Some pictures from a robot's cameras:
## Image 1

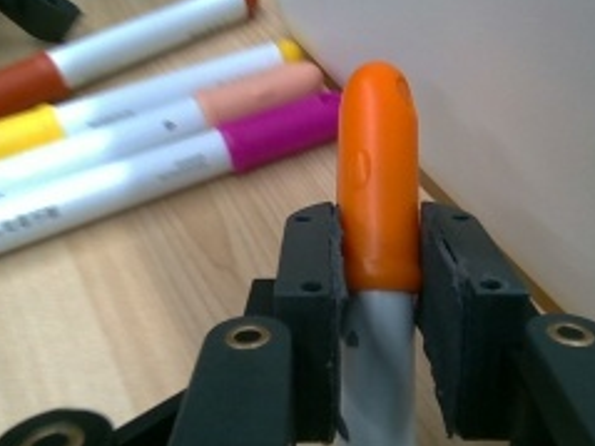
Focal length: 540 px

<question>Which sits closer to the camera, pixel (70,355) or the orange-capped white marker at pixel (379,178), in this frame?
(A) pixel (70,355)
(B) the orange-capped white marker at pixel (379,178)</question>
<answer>(B)</answer>
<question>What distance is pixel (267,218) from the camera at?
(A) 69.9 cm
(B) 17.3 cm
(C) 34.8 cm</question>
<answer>(B)</answer>
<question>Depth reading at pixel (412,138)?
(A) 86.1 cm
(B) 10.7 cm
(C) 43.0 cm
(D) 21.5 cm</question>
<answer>(B)</answer>
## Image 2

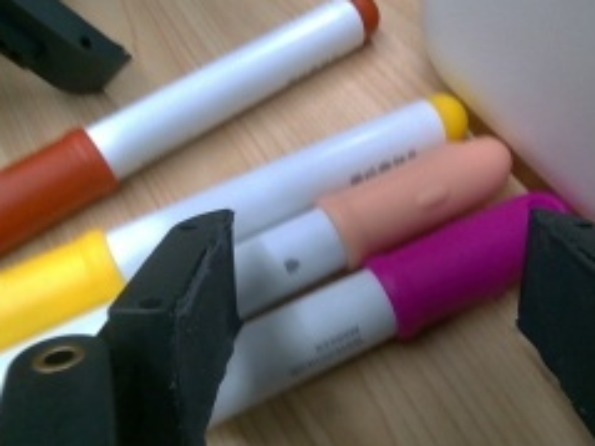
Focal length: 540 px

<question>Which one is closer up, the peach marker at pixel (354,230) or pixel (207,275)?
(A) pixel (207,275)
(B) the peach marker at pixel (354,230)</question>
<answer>(A)</answer>
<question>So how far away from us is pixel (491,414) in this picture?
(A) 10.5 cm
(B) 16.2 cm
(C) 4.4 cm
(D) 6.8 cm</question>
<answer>(A)</answer>
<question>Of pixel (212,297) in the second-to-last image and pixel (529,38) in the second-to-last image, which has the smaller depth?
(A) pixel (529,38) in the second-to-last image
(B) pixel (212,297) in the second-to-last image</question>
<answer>(A)</answer>
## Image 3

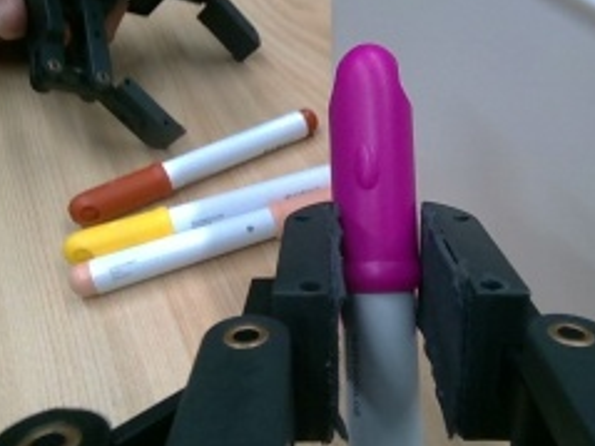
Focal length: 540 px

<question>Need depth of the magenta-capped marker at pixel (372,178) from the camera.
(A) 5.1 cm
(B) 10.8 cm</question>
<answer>(B)</answer>
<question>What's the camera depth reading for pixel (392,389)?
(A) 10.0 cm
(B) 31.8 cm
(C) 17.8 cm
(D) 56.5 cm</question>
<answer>(A)</answer>
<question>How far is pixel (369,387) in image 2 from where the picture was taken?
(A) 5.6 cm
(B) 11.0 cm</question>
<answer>(B)</answer>
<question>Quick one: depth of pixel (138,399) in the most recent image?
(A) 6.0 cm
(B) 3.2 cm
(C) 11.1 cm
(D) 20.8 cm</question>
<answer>(D)</answer>
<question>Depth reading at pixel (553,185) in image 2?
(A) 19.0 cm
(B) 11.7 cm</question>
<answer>(B)</answer>
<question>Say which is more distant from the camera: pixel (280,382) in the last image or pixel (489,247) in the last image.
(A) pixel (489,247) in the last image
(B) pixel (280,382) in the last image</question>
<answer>(A)</answer>
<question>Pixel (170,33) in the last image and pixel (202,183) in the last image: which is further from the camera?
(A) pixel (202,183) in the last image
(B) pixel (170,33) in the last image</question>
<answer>(B)</answer>
